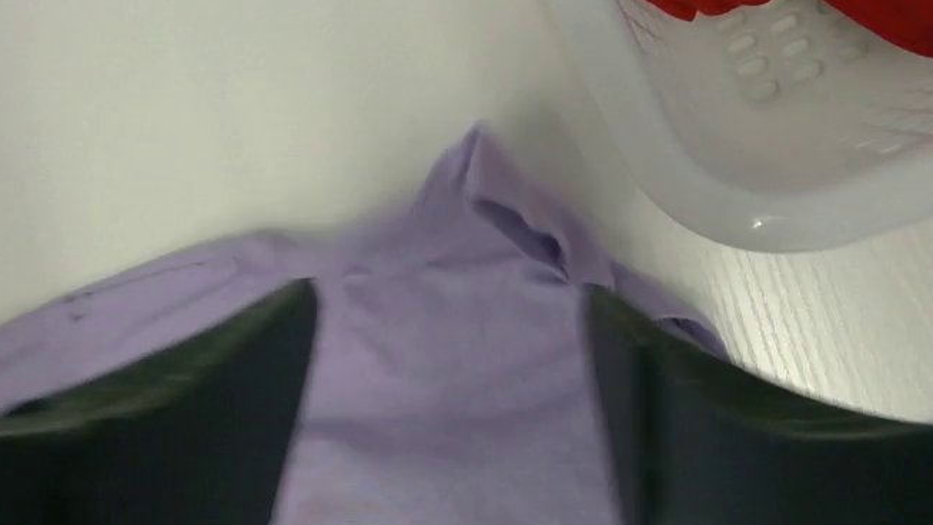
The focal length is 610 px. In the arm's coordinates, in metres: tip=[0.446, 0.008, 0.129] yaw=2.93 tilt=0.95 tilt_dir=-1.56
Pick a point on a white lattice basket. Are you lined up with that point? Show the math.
White lattice basket: at (733, 190)
Where the gripper would land if lowered straight down: (543, 277)
Offset right in the image ~ 0.065 m
Offset up in the image ~ 0.025 m
Image right, in the arm's axes = (cos(yaw), sin(yaw)) = (cos(2.93), sin(2.93)) = (-0.978, 0.210)
Image up, in the arm's axes = (-sin(yaw), cos(yaw)) = (-0.210, -0.978)
Move = offset right * image right + offset up * image up = 0.065 * (-0.978, 0.210) + 0.025 * (-0.210, -0.978) = (-0.069, -0.011) m
Target = tip + move = (0.446, 0.008) + (-0.069, -0.011) = (0.377, -0.003) m
Distance to move = sqrt((-0.069)**2 + (-0.011)**2) = 0.070 m
Lined up (within 0.02 m)? 0.070 >= 0.02, so no
